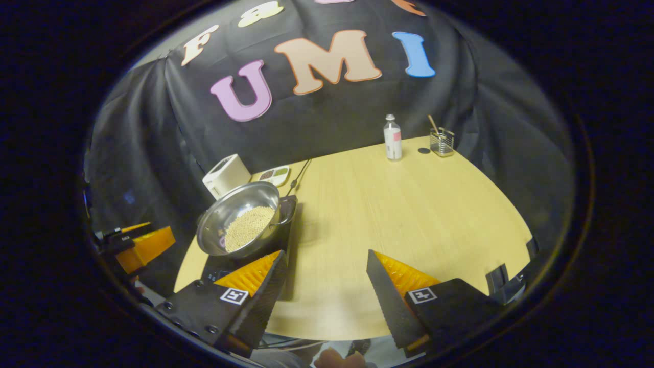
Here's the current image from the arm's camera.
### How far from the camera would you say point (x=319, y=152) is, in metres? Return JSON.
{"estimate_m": 0.744}

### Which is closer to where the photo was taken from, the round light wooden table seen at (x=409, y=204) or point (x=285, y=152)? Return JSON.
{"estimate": "round light wooden table seen at (x=409, y=204)"}

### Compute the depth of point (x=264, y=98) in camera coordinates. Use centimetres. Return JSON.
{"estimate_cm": 54.4}

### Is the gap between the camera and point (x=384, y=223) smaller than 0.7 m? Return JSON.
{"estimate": true}

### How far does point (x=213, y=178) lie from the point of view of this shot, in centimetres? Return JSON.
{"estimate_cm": 52.9}

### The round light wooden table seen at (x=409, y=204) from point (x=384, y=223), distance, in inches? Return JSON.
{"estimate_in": 3.8}

